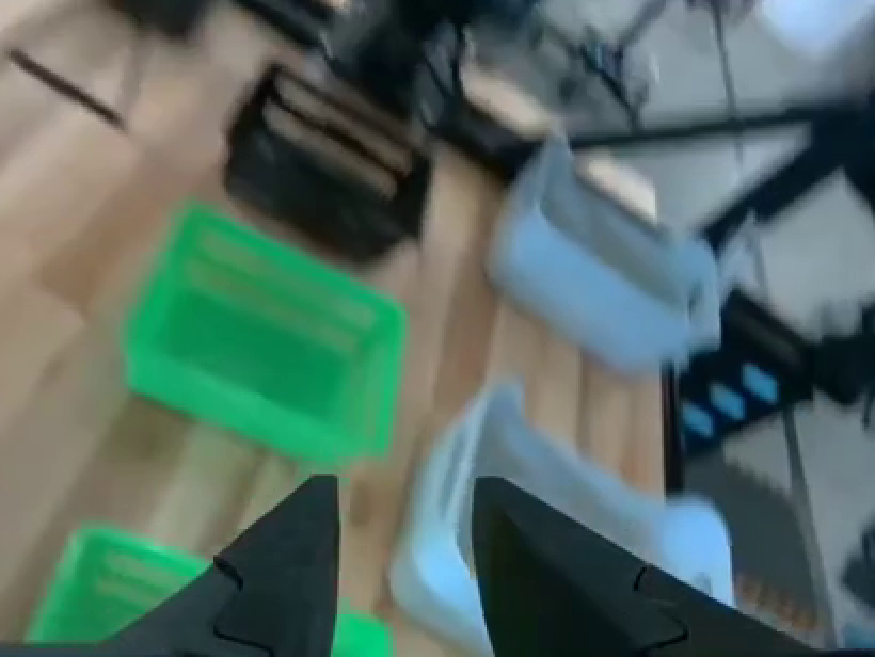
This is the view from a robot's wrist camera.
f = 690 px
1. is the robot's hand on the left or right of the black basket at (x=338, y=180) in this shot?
right
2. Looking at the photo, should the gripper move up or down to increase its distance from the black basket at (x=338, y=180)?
down
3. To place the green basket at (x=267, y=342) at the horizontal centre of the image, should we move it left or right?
right
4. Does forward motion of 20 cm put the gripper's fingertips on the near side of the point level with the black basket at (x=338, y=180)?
yes
